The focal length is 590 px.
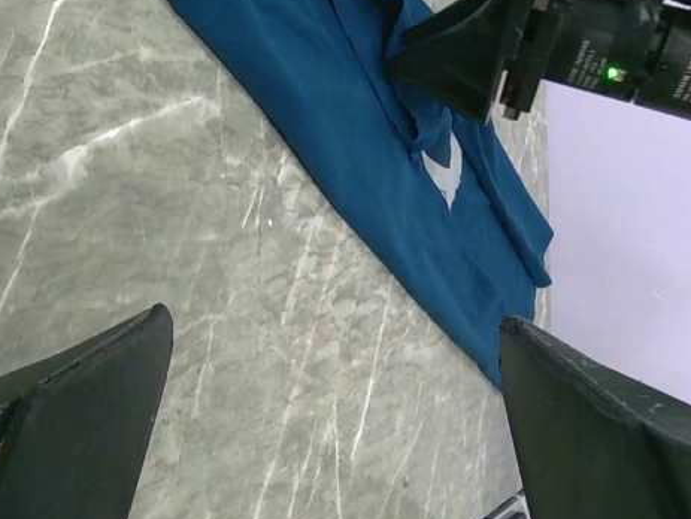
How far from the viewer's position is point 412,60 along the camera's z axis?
37.8 centimetres

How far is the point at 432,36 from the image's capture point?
0.36 metres

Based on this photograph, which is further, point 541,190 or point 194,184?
point 541,190

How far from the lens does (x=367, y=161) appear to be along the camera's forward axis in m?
0.40

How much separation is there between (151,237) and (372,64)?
208mm

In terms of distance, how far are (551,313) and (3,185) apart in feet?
2.45

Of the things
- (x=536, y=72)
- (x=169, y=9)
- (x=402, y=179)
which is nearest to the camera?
(x=169, y=9)

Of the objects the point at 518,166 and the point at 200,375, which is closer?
the point at 200,375

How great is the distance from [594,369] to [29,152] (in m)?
0.21

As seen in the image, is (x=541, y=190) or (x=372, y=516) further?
(x=541, y=190)

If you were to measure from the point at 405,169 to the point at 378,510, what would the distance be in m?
0.26

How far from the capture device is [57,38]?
236 millimetres

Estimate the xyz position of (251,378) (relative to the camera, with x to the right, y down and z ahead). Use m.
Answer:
(-0.051, 0.065, 0.321)

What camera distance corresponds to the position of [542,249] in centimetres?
75.1

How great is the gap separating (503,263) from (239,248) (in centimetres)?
41.0

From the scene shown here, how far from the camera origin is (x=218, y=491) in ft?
0.98

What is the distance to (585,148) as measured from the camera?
831 millimetres

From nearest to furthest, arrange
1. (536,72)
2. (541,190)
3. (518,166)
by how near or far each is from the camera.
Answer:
(536,72) → (518,166) → (541,190)

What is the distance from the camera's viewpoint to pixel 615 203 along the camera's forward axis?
0.80 m

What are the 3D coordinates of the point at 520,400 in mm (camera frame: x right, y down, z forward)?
(39, 31, 129)

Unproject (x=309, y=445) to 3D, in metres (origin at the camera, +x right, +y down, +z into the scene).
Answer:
(-0.022, 0.114, 0.361)

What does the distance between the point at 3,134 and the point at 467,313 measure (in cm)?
43.1

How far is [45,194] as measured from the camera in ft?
0.75
